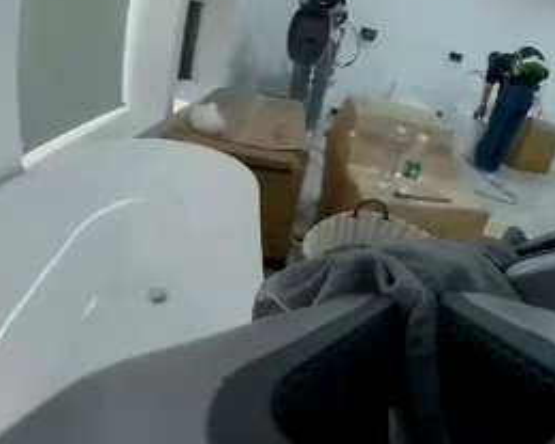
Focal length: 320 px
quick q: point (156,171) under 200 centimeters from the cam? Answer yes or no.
Yes.
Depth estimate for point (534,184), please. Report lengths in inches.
~101.7 inches.
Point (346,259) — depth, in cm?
~12.7 centimeters.
